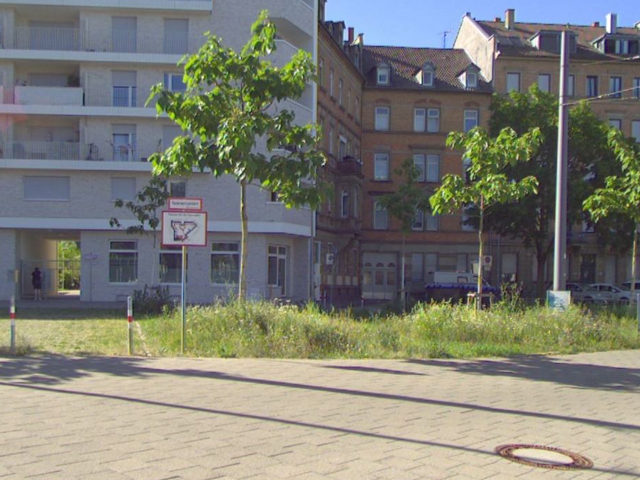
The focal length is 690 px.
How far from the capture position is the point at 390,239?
54113 mm

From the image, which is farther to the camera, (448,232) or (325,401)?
(448,232)

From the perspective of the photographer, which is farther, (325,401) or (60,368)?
(60,368)

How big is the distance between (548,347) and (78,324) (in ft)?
36.2

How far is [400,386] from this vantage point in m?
9.00

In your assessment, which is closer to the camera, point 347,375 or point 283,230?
point 347,375

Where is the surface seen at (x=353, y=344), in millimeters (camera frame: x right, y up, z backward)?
(619, -1933, -13276)

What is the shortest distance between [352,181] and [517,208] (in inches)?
518

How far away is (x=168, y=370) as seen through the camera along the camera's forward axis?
939 centimetres

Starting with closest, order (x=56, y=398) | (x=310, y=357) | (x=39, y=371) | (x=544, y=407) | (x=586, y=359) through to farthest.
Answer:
(x=56, y=398) → (x=544, y=407) → (x=39, y=371) → (x=310, y=357) → (x=586, y=359)

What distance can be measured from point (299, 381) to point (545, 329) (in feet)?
30.0

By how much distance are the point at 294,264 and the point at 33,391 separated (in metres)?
33.9

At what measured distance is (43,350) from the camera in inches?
433

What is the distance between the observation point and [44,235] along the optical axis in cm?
4189

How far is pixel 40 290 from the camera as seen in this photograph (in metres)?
36.0

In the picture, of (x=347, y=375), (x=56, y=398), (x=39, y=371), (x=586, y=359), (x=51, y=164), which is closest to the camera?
(x=56, y=398)

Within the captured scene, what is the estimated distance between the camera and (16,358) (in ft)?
32.7

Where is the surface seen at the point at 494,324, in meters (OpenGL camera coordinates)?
(3.88, -1.86, -15.97)

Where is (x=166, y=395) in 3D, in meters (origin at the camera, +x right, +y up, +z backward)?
(-1.74, -1.69, -7.60)

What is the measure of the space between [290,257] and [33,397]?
3395 centimetres

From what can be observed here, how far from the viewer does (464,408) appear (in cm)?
770

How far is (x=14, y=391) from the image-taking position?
24.4ft

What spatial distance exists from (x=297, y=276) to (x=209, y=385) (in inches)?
1299
